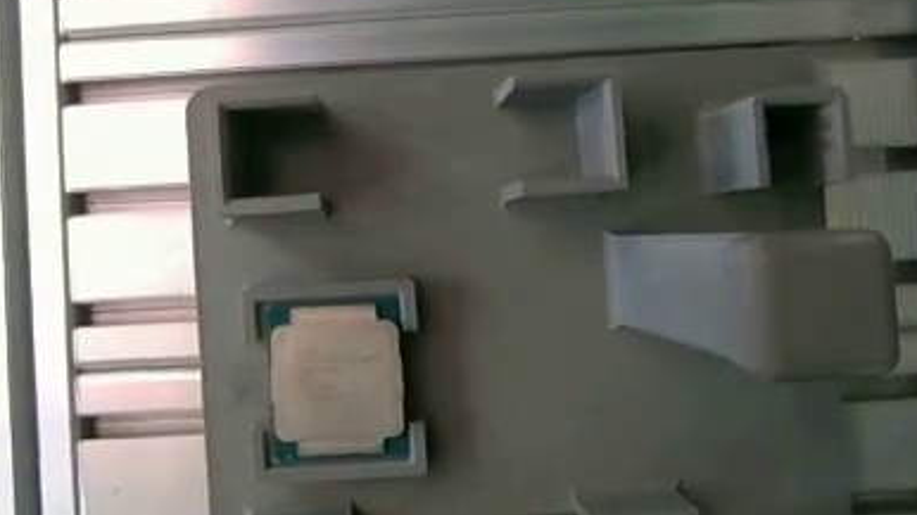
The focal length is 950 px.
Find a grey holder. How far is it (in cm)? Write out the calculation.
Position in the image: (747, 297)
Endpoints: (750, 234), (753, 372)
Span in pixels = √((753 − 750)² + (372 − 234)²) = 138 px
True span ≈ 2.8 cm
Distance from the camera = focal length × true span ÷ span in pixels = 950 × 2.8 ÷ 138 = 19.3 cm
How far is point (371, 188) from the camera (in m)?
0.33
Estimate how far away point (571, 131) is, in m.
0.33
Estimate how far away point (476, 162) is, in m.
0.33
